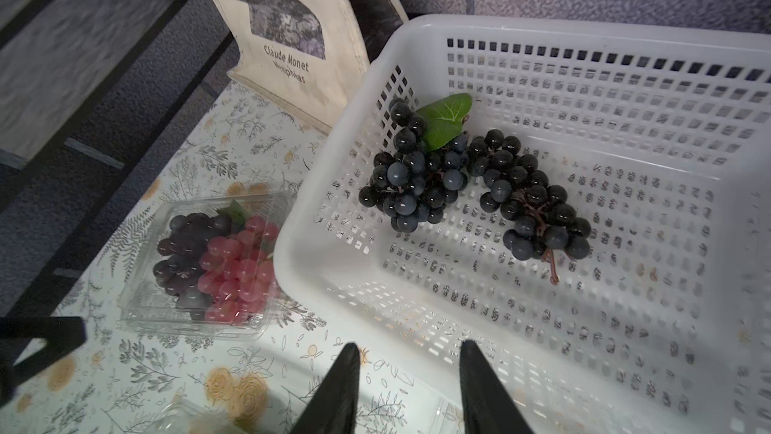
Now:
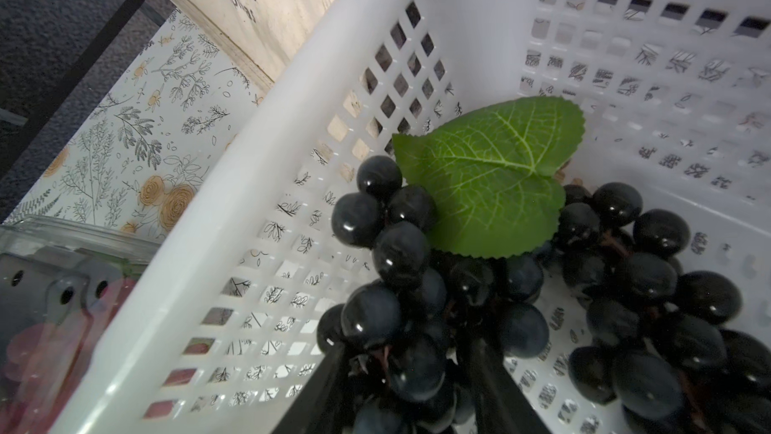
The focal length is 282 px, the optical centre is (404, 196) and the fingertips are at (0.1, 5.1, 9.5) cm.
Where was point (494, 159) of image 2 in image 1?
[439, 117]
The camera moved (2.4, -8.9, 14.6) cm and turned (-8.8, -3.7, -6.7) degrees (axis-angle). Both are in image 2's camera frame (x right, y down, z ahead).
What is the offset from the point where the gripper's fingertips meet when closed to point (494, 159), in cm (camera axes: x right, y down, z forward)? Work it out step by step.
Same point in image 1: (439, 117)
Lens distortion: small, but non-square pixels can throw off triangulation
Depth ≈ 10.7 cm
Right of the camera = (x - centre x) * depth / focal length = (494 - 404) * 10.7 / 282 = 3.4 cm
Down from the camera = (y - centre y) * depth / focal length = (159 - 196) * 10.7 / 282 = -1.4 cm
From the fingertips = (right, down, depth) - fingertips = (3.4, -1.4, 10.7) - (0.1, 5.1, 9.5) = (3.3, -6.5, 1.2) cm
Would closing now pinch that exact spot? no
